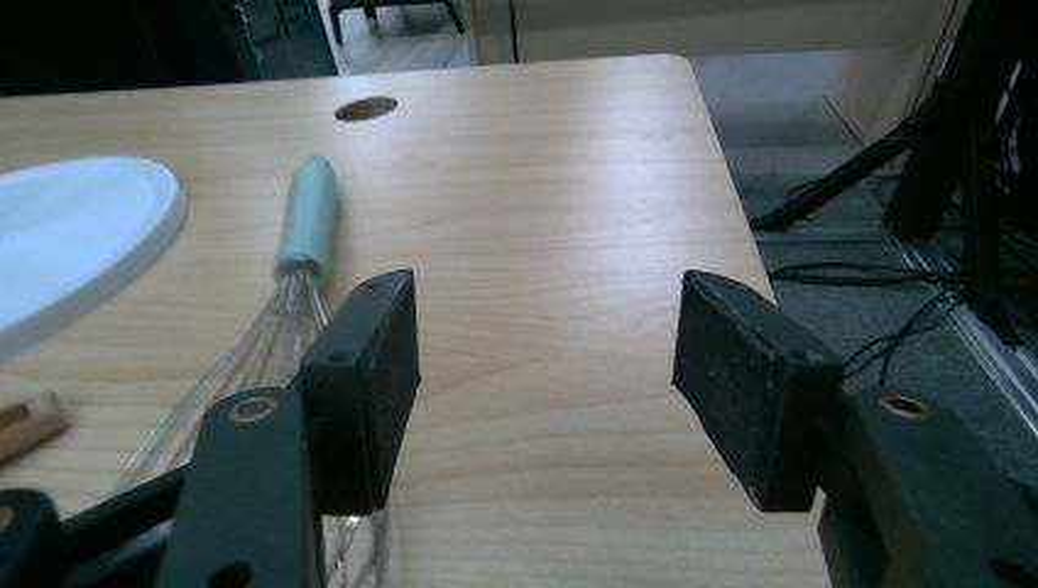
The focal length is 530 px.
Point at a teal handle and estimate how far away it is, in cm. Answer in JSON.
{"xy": [312, 204], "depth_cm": 25.6}
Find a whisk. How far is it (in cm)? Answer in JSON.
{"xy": [260, 358], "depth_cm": 21.2}
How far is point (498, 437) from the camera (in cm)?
17.2
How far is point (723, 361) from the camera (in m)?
0.086
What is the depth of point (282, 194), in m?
0.320
